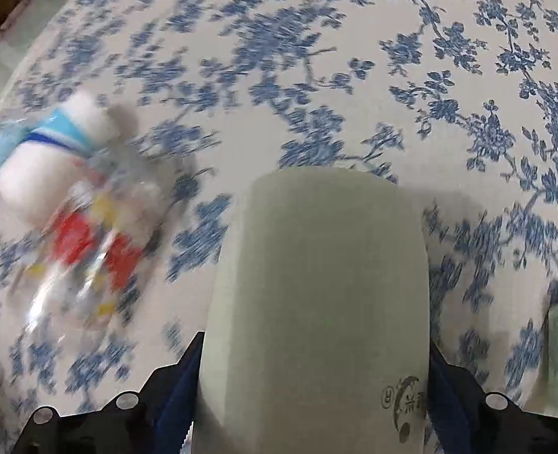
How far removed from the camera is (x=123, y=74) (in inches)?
9.21

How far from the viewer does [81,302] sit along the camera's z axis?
0.432ft

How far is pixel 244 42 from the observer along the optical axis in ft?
0.701

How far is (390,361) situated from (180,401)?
5.8 cm

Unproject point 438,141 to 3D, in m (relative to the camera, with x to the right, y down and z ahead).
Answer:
(0.091, -0.052, 0.164)

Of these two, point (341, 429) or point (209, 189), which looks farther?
point (209, 189)

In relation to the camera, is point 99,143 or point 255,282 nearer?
point 255,282

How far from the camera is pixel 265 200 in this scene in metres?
0.093

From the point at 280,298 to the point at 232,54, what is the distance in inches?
7.97

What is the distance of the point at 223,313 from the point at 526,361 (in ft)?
0.525

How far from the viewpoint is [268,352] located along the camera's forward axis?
7.3cm

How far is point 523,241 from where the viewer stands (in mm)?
139

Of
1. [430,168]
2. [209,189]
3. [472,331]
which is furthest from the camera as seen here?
[209,189]

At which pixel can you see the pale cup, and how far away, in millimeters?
(314, 347), 71 millimeters

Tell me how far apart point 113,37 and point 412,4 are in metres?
0.291

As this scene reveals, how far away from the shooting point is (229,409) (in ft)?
0.232

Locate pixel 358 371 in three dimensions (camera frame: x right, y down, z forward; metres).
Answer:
(0.019, 0.035, 0.069)

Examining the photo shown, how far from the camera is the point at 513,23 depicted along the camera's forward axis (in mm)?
181
